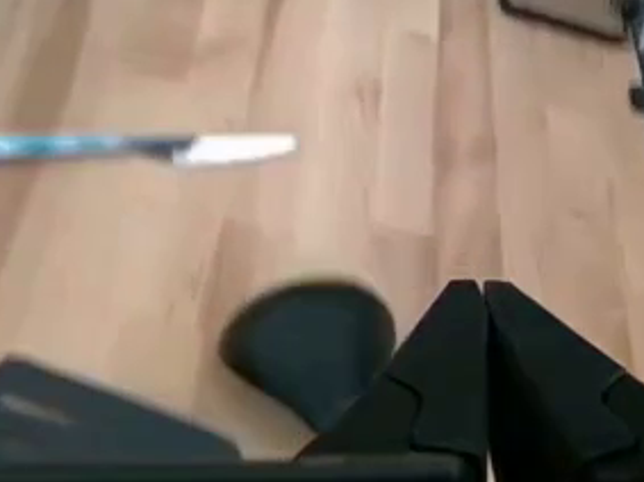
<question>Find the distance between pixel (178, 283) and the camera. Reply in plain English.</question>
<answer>Along the camera's viewing axis, pixel (178, 283) is 43.8 cm out.</answer>
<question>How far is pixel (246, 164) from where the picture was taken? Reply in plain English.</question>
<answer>From the viewpoint of this photo, pixel (246, 164) is 48.8 cm away.</answer>
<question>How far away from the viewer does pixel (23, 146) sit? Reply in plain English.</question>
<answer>Pixel (23, 146) sits 45.7 cm from the camera.</answer>
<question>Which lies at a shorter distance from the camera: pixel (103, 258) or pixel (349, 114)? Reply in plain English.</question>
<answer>Of pixel (103, 258) and pixel (349, 114), the lower depth value goes to pixel (103, 258).</answer>
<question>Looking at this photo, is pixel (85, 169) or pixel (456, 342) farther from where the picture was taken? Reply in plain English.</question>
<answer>Of pixel (85, 169) and pixel (456, 342), the one sitting further away is pixel (85, 169).</answer>
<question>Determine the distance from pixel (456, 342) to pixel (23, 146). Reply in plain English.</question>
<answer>The distance separating pixel (456, 342) and pixel (23, 146) is roughly 42.5 cm.</answer>
